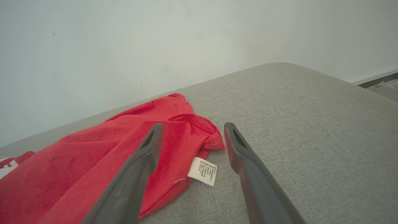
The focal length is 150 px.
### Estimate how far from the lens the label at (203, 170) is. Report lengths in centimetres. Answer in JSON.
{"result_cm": 18.1}

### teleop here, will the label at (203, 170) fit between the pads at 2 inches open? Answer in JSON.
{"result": true}

